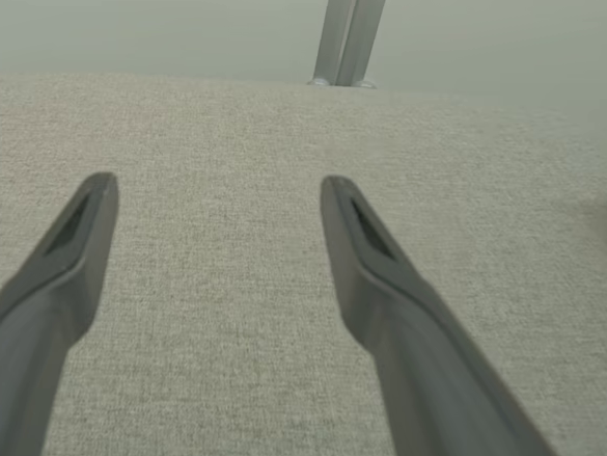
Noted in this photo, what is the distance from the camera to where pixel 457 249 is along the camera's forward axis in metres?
0.279

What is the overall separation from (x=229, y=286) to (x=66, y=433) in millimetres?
90

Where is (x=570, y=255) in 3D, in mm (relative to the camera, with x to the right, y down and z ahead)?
(135, 12, 292)

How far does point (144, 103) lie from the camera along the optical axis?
0.350 m

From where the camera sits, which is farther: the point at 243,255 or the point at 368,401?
the point at 243,255

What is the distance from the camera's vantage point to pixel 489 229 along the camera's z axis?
0.297 m

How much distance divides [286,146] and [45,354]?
0.269 meters

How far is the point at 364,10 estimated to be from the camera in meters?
0.687

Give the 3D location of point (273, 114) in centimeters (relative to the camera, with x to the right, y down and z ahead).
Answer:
(-2.1, -8.2, 36.2)

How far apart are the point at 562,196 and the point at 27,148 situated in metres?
0.326

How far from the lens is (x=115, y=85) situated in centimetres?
37.0

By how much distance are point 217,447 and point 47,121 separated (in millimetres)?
238

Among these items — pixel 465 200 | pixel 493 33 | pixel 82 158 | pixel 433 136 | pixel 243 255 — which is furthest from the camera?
pixel 493 33

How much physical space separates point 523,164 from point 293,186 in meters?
0.163

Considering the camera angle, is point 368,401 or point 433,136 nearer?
point 368,401

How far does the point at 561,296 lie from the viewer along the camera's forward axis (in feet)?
0.882

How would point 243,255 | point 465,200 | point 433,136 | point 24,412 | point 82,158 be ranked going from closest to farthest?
point 24,412, point 243,255, point 82,158, point 465,200, point 433,136

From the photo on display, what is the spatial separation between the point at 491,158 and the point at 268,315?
0.692 feet

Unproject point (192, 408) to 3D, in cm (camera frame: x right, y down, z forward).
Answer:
(-4.0, 6.5, 18.8)

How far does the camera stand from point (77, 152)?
0.285 metres

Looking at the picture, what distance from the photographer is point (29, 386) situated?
6.4cm

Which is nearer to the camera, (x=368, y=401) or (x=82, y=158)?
(x=368, y=401)

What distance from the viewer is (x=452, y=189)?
1.055ft
